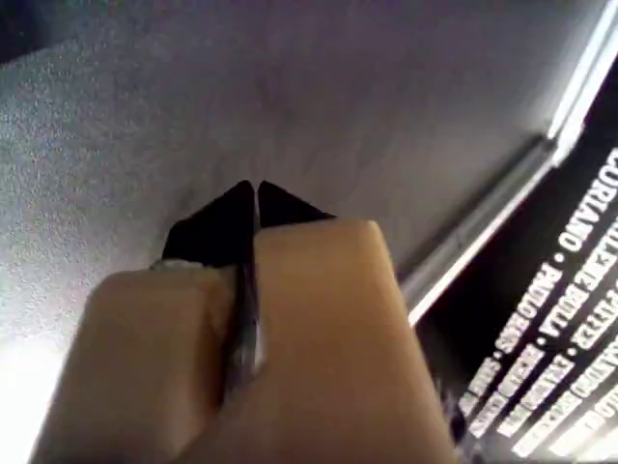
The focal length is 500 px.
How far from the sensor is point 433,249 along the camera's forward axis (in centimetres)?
43.7

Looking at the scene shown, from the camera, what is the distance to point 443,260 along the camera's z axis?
1.439ft
